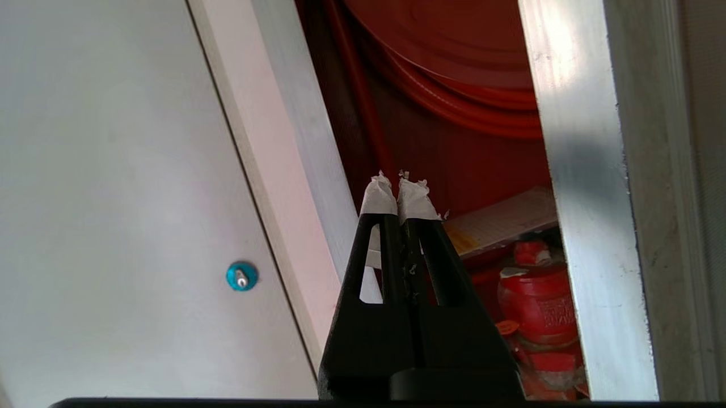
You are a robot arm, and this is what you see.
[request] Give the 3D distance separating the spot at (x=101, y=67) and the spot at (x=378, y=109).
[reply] roughly 0.408m
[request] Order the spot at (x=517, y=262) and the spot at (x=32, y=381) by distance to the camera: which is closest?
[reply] the spot at (x=517, y=262)
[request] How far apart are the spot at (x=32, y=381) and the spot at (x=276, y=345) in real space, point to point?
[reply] roughly 0.396m
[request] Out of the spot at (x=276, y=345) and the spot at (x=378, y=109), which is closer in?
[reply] the spot at (x=378, y=109)
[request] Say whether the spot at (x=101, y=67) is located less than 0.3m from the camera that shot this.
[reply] no
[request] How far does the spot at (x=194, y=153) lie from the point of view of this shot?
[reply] roughly 0.563m
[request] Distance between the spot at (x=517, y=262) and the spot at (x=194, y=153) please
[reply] roughly 0.486m
